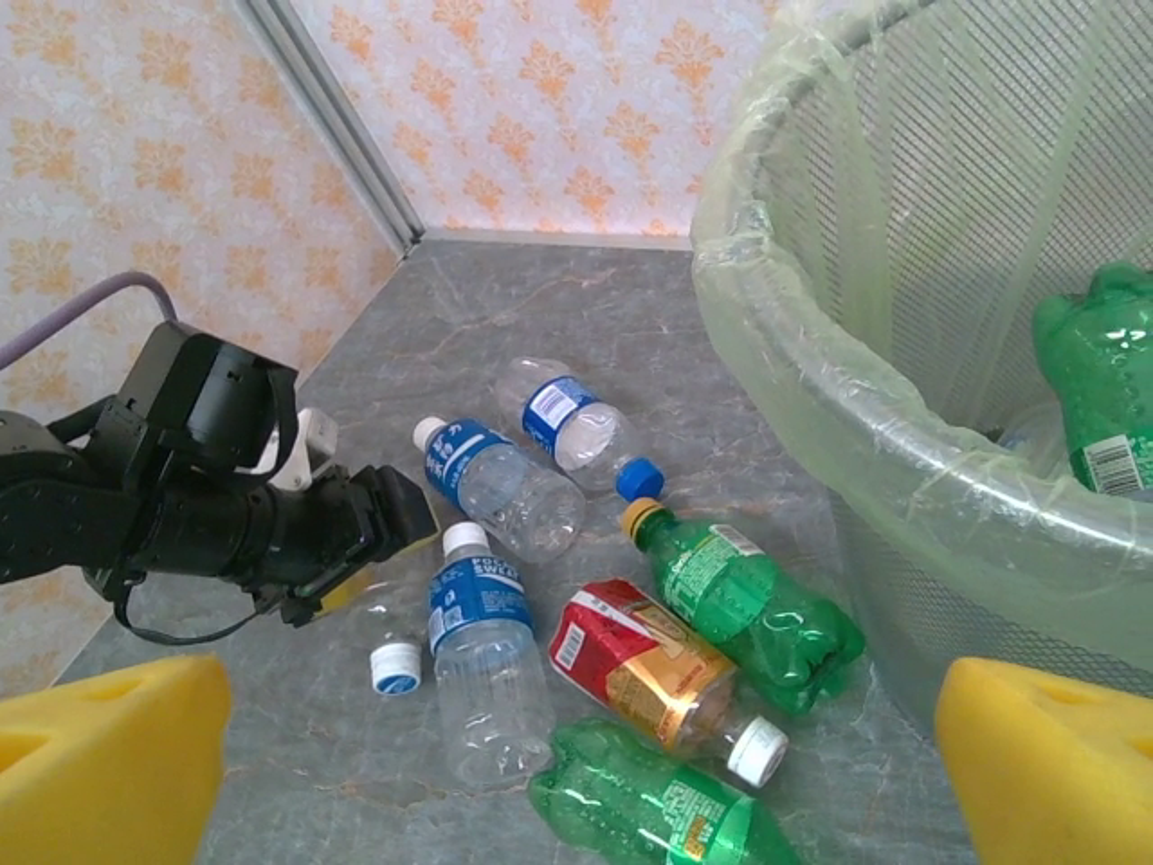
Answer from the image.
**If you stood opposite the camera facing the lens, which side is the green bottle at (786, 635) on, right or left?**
left

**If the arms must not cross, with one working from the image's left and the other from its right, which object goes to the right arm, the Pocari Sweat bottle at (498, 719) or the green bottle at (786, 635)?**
the green bottle

